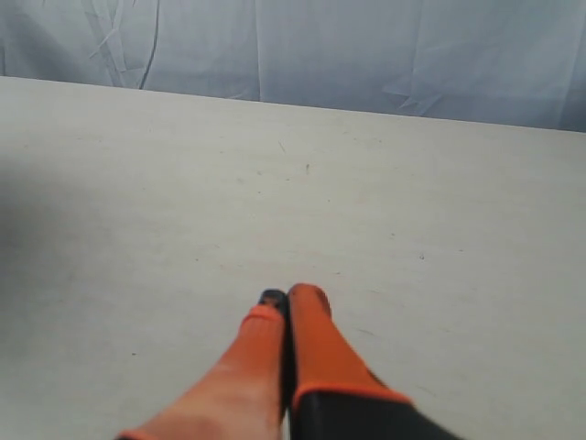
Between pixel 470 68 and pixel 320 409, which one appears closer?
pixel 320 409

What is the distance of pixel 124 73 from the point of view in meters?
0.789

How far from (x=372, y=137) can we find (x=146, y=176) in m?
0.301

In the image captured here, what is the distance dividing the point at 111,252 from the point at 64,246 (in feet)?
0.147

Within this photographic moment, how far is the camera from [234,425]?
0.060 metres

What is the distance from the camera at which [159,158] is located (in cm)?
55.5

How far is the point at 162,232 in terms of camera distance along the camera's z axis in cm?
43.6

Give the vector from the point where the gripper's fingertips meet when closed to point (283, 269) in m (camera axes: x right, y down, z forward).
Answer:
(-0.007, 0.030, 0.277)

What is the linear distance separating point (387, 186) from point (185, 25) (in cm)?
43.5

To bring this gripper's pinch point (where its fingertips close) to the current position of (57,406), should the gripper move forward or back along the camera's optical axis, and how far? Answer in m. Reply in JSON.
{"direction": "forward", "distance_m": 0.168}

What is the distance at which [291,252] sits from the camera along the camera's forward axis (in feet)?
1.366

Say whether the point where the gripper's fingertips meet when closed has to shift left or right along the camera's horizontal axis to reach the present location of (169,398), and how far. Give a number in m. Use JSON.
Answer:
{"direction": "left", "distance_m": 0.078}

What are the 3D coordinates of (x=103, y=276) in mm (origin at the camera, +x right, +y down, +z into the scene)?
(-160, 65, 384)

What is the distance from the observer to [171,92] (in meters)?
0.789

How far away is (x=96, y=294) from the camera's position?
1.205 ft

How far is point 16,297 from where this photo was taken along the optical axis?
362 mm

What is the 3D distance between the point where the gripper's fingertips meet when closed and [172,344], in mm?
237

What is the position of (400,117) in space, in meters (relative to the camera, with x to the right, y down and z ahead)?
(0.163, -0.123, 0.678)

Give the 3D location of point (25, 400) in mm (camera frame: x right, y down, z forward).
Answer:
(-170, 128, 291)

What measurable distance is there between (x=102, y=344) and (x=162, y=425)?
0.989 feet

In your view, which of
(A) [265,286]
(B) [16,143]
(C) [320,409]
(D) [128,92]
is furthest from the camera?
(D) [128,92]

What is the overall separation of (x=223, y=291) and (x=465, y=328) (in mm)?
193

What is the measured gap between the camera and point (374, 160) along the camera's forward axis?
0.567m

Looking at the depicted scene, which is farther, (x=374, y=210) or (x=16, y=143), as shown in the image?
(x=16, y=143)

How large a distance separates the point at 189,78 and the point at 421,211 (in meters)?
0.478

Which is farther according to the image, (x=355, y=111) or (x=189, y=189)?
(x=355, y=111)

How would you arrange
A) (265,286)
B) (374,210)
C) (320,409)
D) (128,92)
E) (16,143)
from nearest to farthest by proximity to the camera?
1. (320,409)
2. (265,286)
3. (374,210)
4. (16,143)
5. (128,92)
